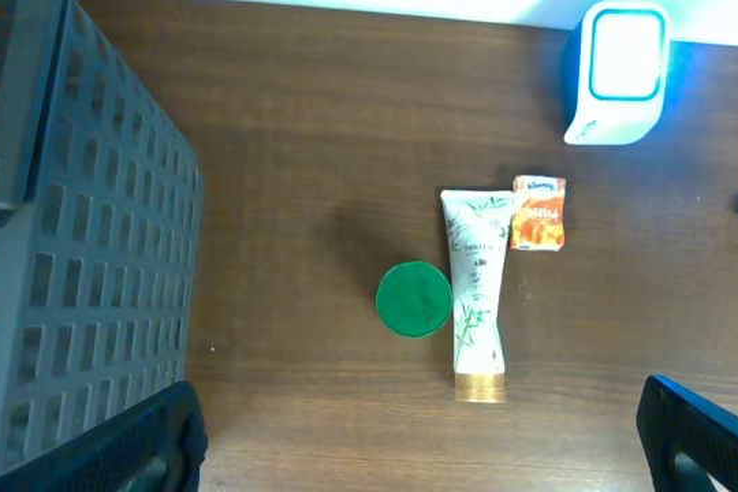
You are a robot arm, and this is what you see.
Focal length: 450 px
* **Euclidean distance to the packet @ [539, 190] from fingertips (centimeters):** 39.4
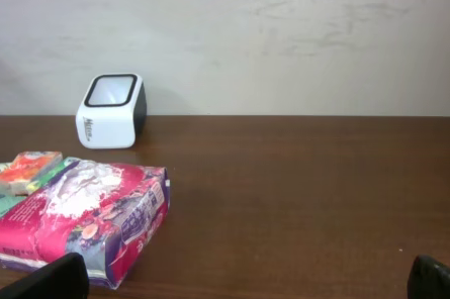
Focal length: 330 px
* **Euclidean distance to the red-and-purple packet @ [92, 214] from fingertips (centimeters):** 24.3
